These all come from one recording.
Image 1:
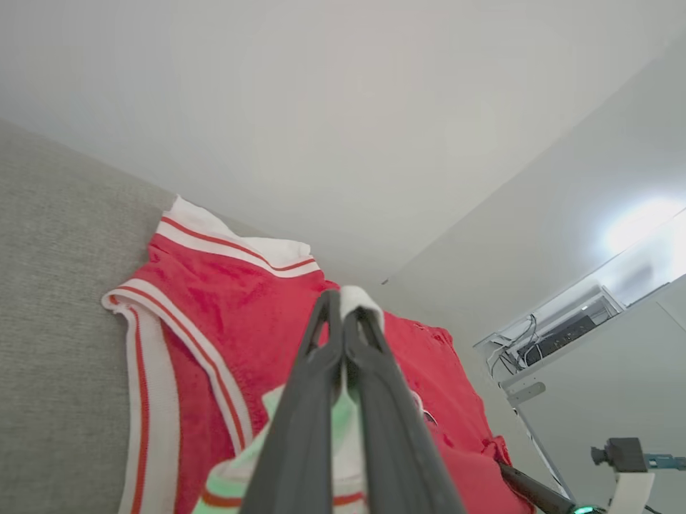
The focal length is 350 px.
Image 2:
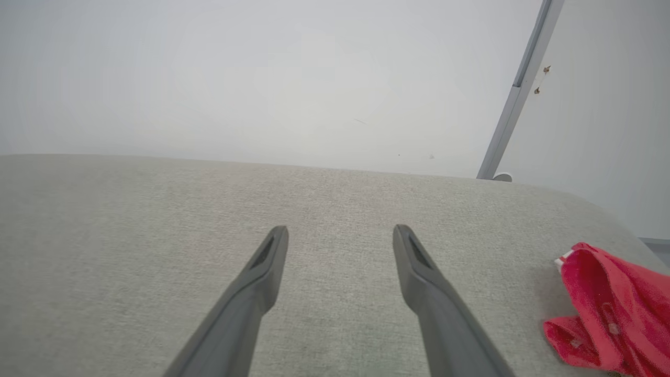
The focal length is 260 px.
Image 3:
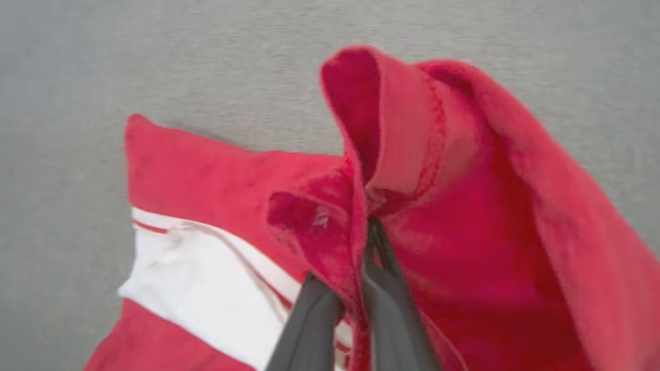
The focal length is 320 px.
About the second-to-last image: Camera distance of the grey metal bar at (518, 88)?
about 18.1 inches

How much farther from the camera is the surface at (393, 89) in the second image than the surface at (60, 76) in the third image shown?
6.4 inches

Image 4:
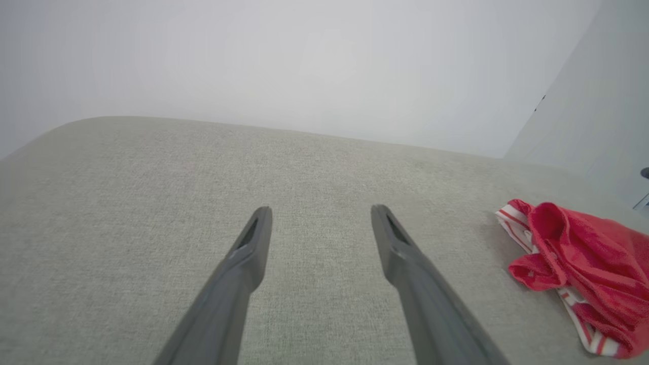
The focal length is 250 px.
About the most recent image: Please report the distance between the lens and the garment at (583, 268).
about 8.4 inches

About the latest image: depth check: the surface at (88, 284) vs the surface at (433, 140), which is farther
the surface at (433, 140)

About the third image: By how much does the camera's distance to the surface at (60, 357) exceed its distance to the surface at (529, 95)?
about 1.5 inches

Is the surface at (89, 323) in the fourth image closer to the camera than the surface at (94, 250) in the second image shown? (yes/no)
yes

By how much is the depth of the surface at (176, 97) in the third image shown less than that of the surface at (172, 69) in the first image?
4.1 inches

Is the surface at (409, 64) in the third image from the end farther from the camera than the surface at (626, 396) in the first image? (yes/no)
no

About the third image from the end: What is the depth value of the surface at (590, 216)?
about 12.1 inches

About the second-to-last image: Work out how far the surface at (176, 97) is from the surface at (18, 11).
about 12.6 inches

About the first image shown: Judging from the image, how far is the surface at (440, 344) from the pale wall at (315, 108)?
about 13.9 inches

